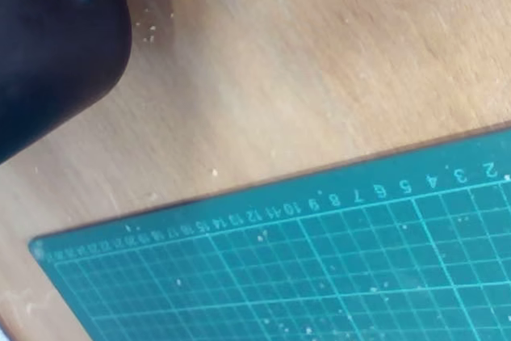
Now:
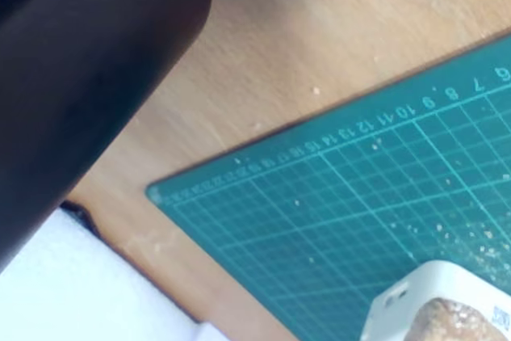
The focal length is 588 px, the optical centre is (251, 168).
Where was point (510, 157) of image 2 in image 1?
[379, 272]
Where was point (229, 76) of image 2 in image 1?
[136, 142]
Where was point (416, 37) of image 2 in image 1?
[311, 141]
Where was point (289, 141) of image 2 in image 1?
[181, 217]
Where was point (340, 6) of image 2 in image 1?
[248, 99]
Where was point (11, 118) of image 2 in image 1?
out of view
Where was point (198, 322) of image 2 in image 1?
out of view
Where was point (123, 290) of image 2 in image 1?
out of view
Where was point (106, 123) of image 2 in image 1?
out of view
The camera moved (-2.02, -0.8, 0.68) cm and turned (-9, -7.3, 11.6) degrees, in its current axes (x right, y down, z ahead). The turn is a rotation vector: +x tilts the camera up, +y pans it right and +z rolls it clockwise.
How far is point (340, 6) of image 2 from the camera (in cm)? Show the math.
In image 1: (248, 99)
Lens distortion: small
Without the rotation = (248, 99) rotated by (9, 7.3, -11.6) degrees = (300, -3)
Shift in x = 300 - 340 = -40 px
Pixels from centre = 300 - 251 = 49 px
Depth = (focal length · move right - pixels from centre · move ahead) / shift = (588 · (-2.02) - 49 · 0.68) / (-40) = (-1187.76 - 33.32) / (-40) = -1221.08 / (-40) = 30.5 cm
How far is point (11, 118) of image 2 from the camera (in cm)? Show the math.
In image 1: out of view, so can't triangulate
Depth ≈ 19.3 cm
